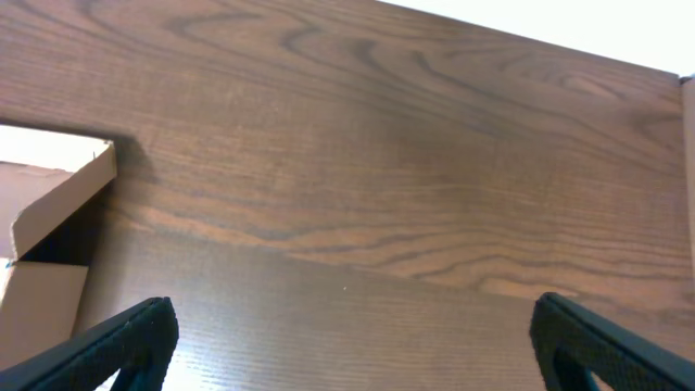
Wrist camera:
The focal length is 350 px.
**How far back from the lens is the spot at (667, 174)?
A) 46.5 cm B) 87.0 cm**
A)

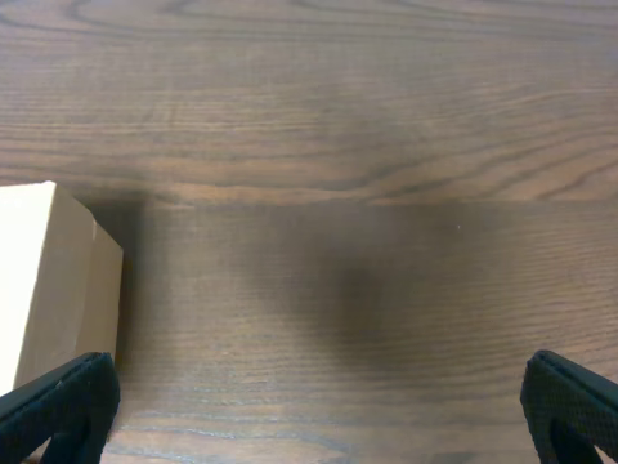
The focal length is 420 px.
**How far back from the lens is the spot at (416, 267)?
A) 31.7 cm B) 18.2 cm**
A)

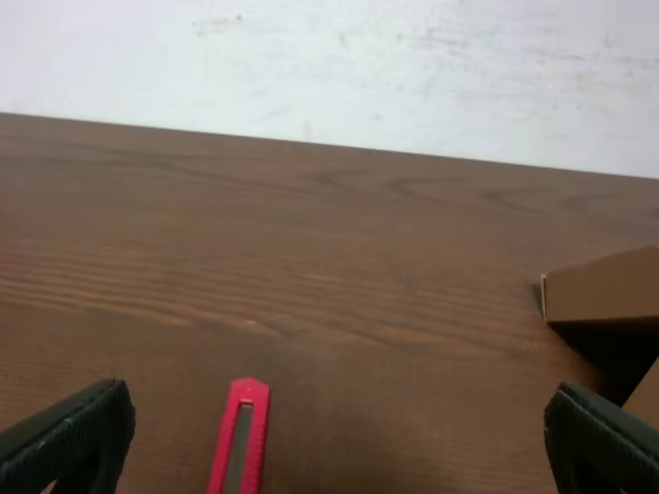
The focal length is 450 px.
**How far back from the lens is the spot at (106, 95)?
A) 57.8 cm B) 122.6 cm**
A)

